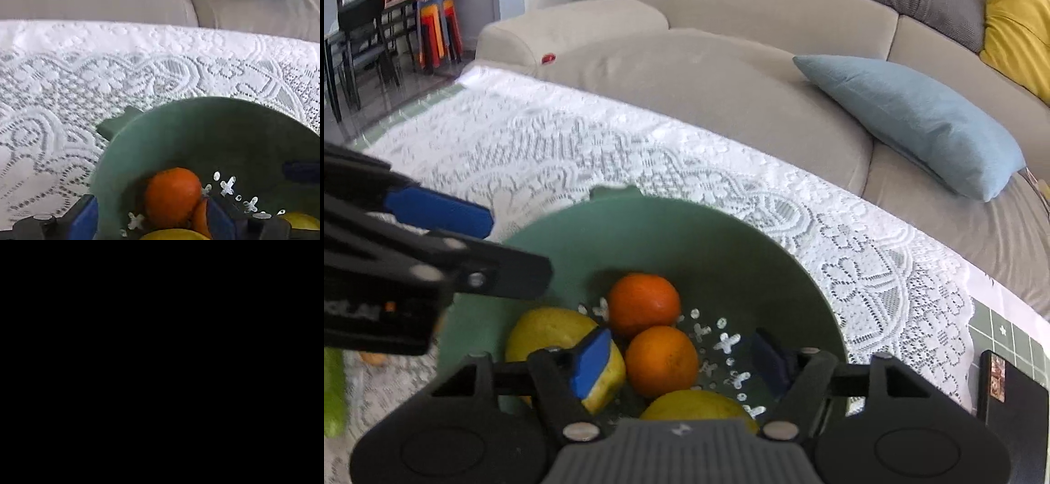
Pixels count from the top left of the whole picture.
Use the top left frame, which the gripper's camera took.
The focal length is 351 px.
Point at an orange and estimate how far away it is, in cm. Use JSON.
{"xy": [173, 195], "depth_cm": 24.5}
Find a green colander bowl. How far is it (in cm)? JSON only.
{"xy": [225, 129], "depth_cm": 27.5}
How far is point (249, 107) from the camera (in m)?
0.266
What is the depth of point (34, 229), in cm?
9.3
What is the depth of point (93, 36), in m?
0.438
